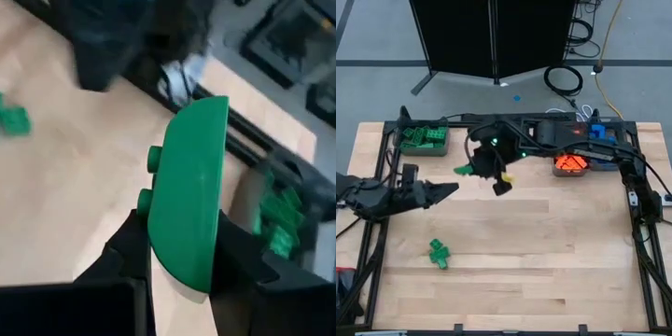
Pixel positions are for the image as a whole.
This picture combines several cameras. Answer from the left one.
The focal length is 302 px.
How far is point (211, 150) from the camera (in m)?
0.090
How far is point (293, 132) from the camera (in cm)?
63.3
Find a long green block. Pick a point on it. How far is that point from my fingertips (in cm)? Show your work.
Where the fingertips would meet: pixel (179, 219), depth ≈ 10.9 cm
Long green block: pixel (189, 190), depth ≈ 8.5 cm
Ahead = object depth − fingertip depth = 8.5 − 10.9 = -2.4 cm
Right of the fingertips ≈ 0.1 cm
Down from the fingertips ≈ -1.2 cm
Straight-line distance = √(ahead² + right² + down²) = √((-2.4)² + 0.1² + (-1.2)²) = 2.7 cm
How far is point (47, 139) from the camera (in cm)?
40.5
